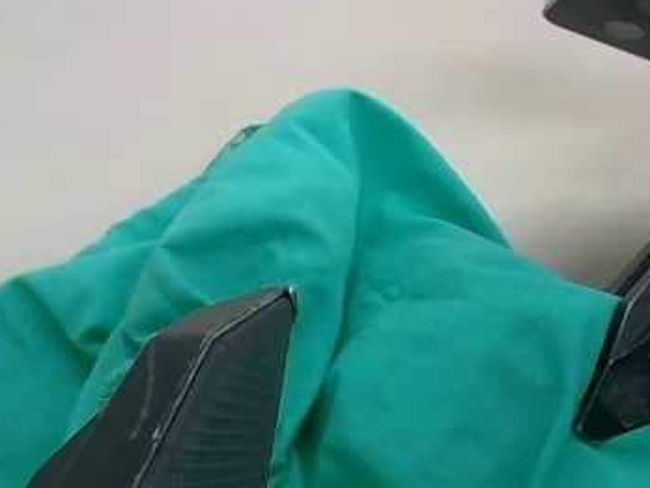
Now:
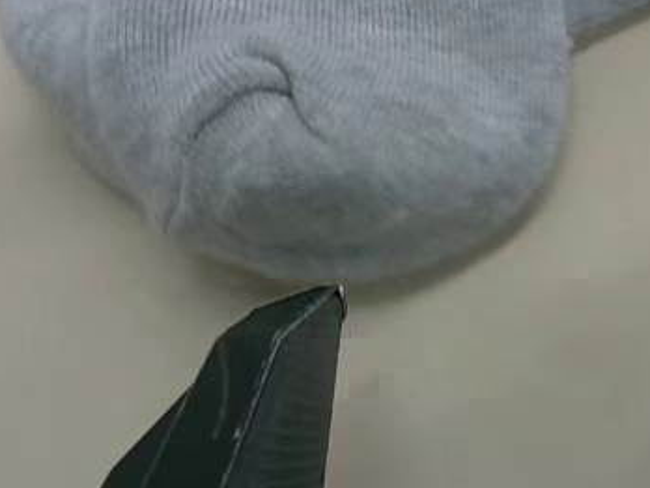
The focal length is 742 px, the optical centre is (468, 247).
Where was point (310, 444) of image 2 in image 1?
on the gripper
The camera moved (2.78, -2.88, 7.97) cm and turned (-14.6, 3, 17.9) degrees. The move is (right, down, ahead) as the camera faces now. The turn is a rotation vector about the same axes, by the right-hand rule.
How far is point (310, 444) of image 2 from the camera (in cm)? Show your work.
Same point in image 1: it moves with the camera, so can't triangulate
Depth ≈ 8.3 cm
